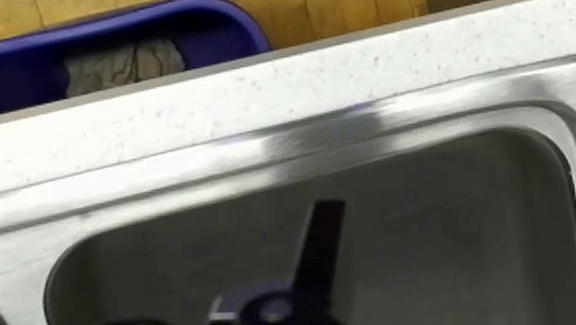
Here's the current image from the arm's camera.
**Need depth of the spot at column 255, row 67 from the camera.**
I'd say 497 mm.

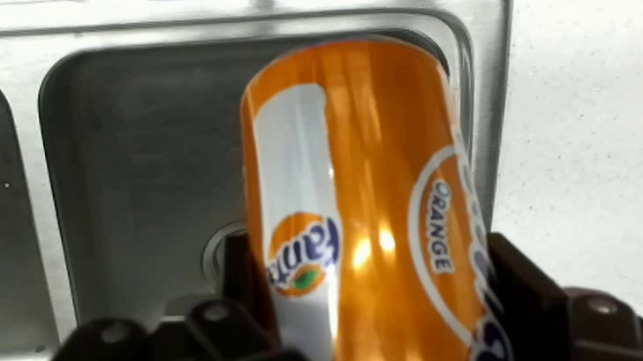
**Need depth of the spot at column 64, row 43 from the camera.**
I'd say 511 mm.

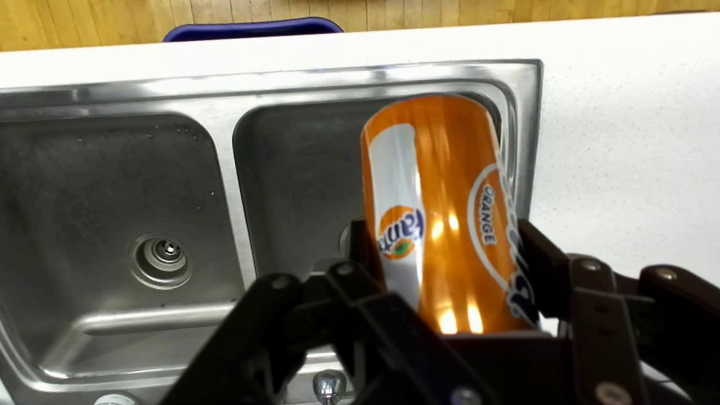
**Need depth of the can at pixel column 432, row 168 from the camera.**
I'd say 141 mm.

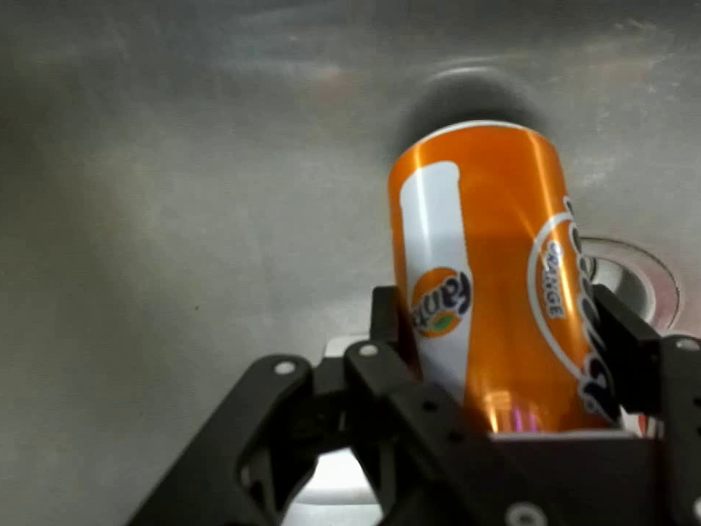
**Need depth of the spot at column 18, row 414 from the camera.**
I'd say 147 mm.

